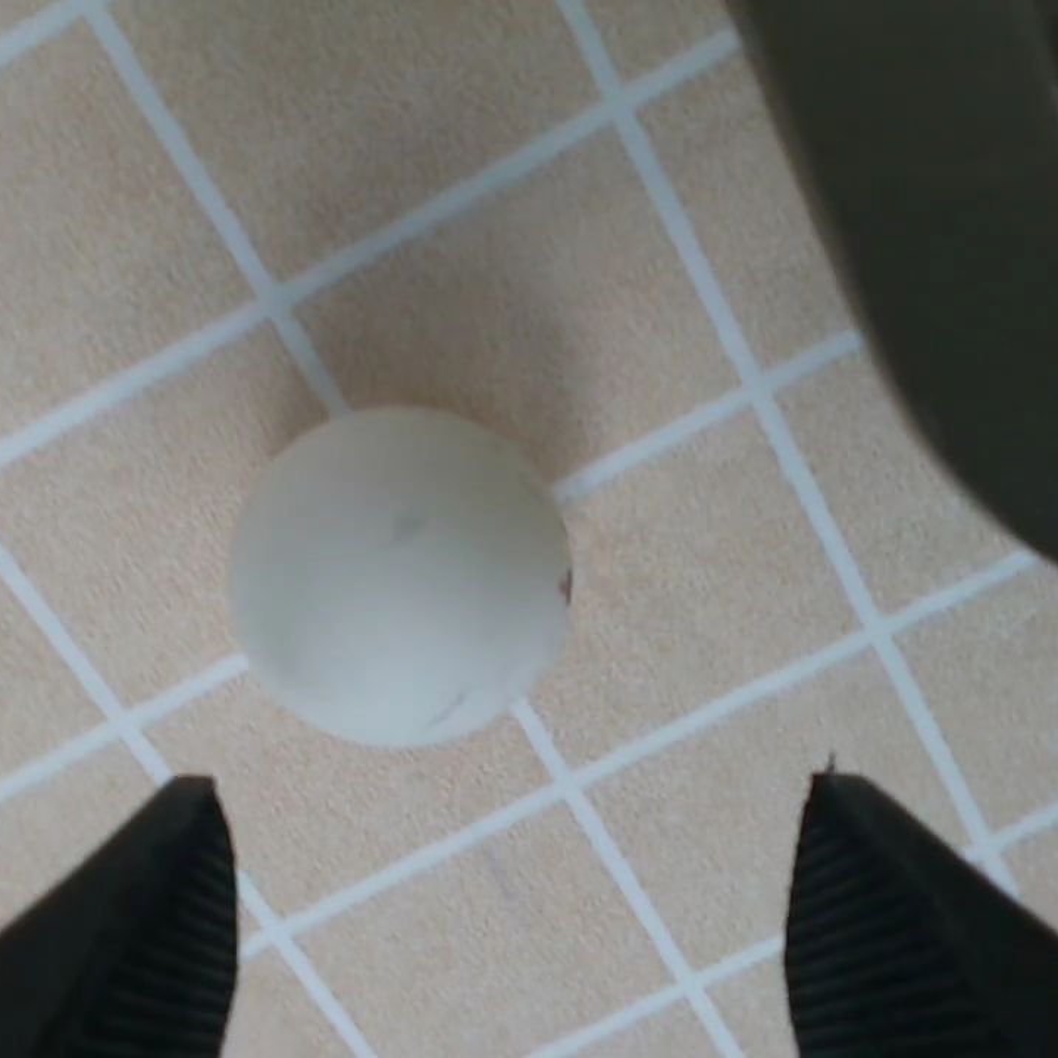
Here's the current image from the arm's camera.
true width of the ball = 0.036 meters
